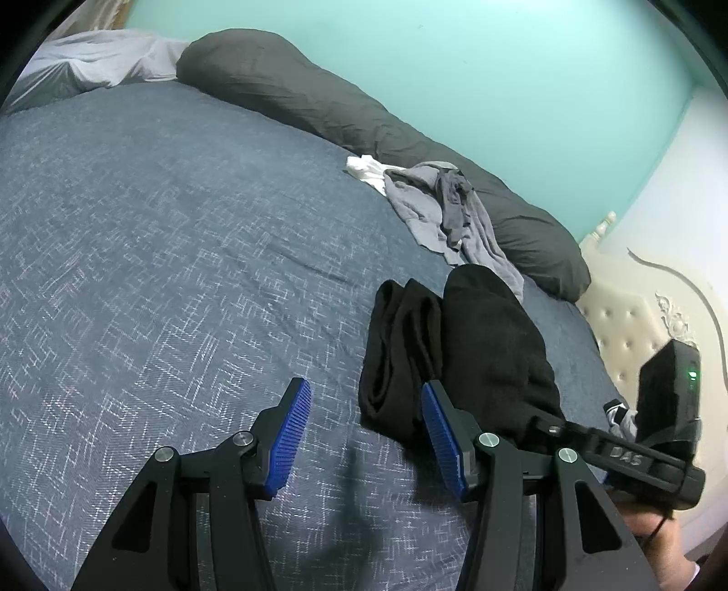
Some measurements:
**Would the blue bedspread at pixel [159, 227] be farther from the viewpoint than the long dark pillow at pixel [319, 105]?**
no

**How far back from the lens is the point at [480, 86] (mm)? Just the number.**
755

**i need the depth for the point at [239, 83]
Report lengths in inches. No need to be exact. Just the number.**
21

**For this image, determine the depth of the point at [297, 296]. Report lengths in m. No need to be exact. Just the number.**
0.25

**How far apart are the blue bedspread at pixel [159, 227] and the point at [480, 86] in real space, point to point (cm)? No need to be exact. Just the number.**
114

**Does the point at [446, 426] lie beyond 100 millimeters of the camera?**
no

